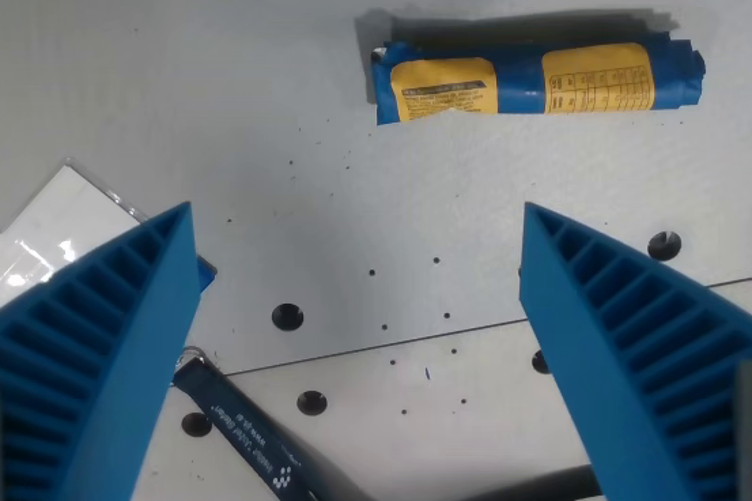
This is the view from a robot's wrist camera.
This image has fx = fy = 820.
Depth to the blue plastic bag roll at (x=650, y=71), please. 37.7 centimetres
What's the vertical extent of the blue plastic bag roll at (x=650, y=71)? 3.8 centimetres
